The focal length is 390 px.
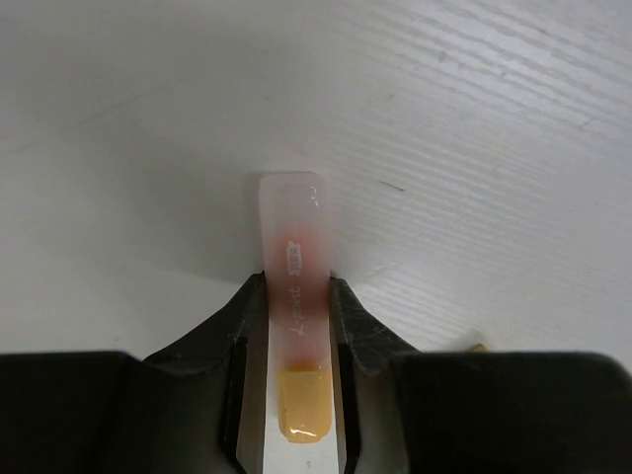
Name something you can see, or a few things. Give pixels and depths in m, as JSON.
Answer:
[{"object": "stubby yellow-orange marker", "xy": [291, 222], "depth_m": 0.131}]

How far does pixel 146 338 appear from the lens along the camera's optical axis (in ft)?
0.532

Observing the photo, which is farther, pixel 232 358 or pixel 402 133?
pixel 402 133

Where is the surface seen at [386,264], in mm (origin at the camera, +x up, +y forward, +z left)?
(-8, 149, -26)

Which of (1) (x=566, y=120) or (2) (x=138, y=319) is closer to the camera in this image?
(1) (x=566, y=120)

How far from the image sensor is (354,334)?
0.089 meters

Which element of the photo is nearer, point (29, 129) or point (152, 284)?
point (29, 129)

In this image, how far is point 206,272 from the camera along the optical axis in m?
0.150

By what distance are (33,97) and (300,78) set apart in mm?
88

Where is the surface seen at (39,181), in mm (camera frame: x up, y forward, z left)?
(22, 136, 99)

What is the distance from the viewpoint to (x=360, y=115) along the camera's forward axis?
0.128m

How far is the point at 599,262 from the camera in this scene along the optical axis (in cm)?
14.9

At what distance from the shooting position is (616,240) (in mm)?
145

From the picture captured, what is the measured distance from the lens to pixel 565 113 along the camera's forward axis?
0.418ft

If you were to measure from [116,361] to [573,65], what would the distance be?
148 millimetres

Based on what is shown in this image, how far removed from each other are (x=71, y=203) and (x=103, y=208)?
0.037ft

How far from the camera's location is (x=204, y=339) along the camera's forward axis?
0.087 meters

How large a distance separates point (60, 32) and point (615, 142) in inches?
7.27
